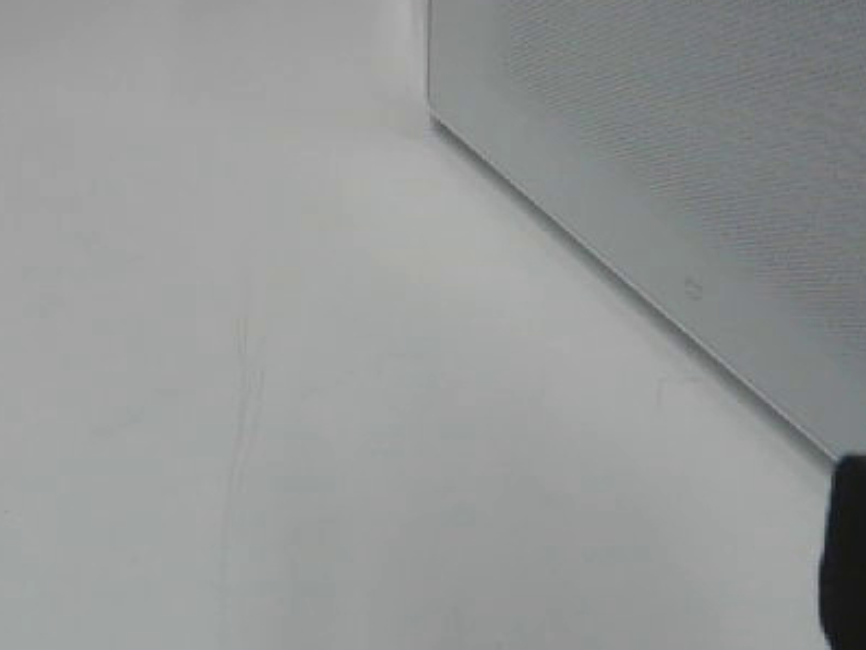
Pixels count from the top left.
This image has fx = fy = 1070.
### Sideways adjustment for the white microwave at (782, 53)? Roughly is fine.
Right: 5 inches

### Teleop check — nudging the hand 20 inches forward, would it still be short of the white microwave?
No

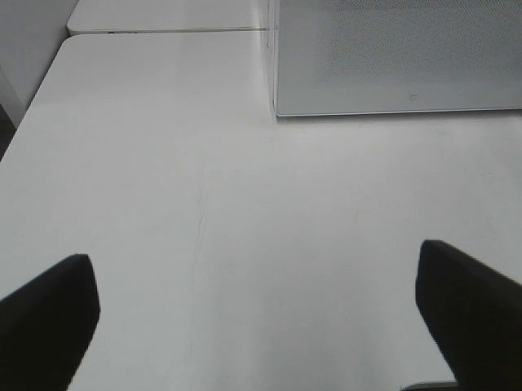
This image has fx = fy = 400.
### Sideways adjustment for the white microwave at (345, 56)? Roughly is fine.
Right: 4 inches

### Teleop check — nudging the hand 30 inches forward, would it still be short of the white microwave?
No

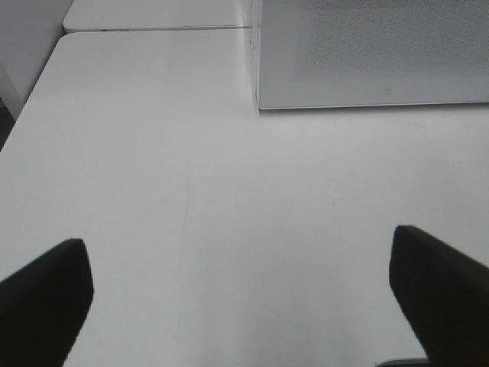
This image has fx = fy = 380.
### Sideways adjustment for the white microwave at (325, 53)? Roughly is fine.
Right: 4 inches

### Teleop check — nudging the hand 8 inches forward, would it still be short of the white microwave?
Yes

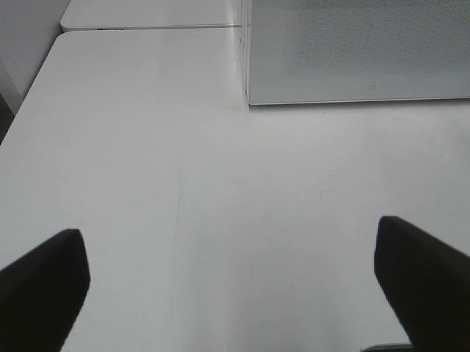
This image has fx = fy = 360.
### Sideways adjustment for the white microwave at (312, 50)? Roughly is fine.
Right: 4 inches

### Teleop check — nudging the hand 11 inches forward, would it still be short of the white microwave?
Yes

